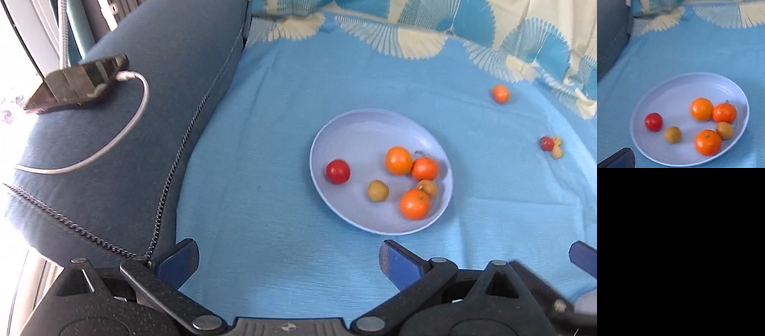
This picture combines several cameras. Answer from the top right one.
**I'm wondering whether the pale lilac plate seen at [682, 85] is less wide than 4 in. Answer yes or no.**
no

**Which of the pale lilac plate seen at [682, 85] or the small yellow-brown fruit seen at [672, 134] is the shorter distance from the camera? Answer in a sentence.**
Between the small yellow-brown fruit seen at [672, 134] and the pale lilac plate seen at [682, 85], the nearer to the camera turns out to be the small yellow-brown fruit.

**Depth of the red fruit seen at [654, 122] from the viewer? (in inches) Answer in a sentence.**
The estimated depth of the red fruit seen at [654, 122] from the camera is 14.5 in.

